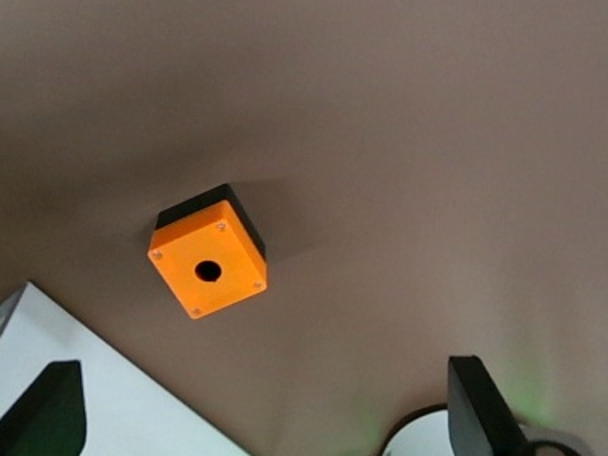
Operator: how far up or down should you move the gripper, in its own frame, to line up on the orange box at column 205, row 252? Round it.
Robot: 7 centimetres down
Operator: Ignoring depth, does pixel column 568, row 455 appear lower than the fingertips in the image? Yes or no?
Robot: Yes
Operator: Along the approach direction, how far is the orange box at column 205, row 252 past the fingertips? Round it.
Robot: 34 centimetres
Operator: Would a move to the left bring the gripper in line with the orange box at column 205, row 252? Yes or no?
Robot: Yes
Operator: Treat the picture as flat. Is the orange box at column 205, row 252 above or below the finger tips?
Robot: Above
